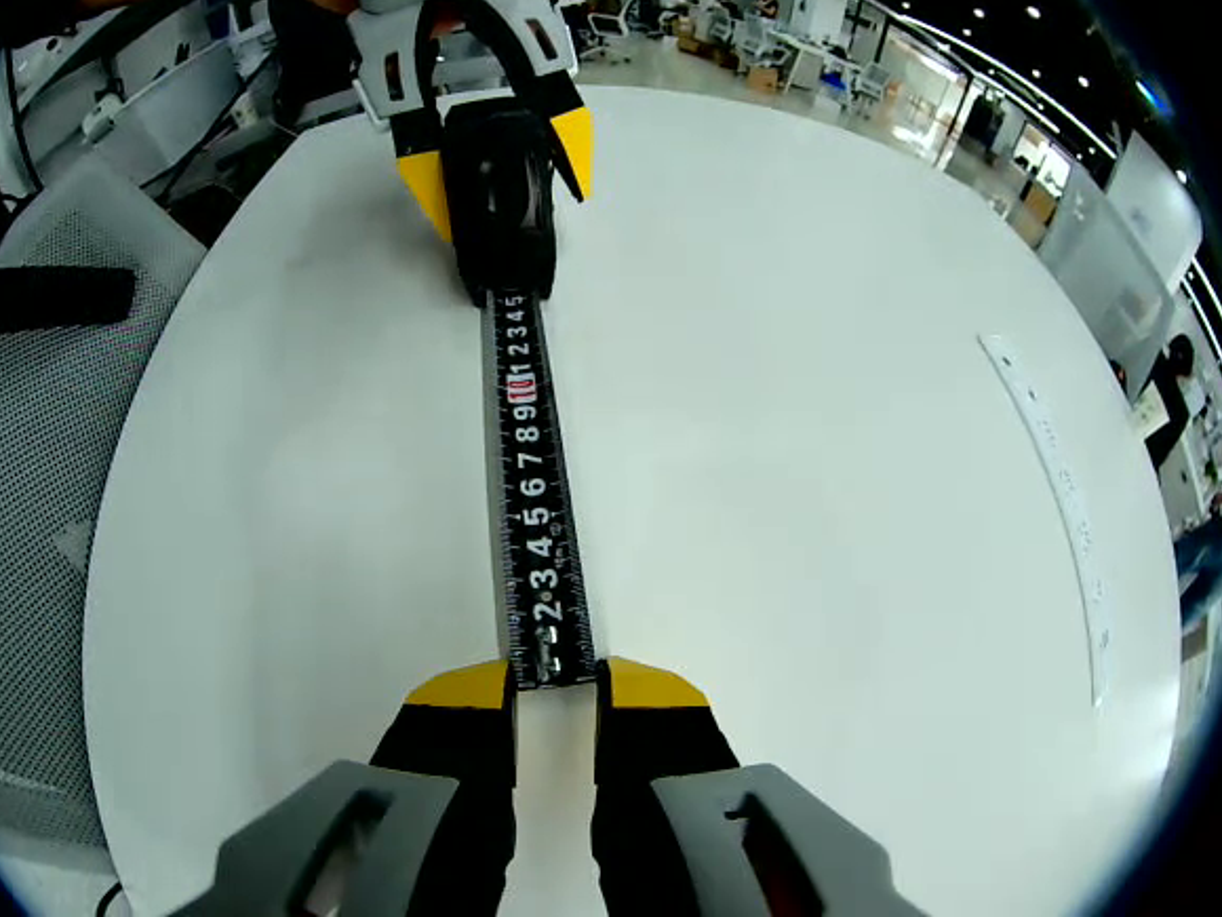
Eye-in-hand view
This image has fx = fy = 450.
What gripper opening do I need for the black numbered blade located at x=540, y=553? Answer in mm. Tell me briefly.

Maybe 22 millimeters.

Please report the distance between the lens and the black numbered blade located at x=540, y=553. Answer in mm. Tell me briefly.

131 millimeters, roughly.

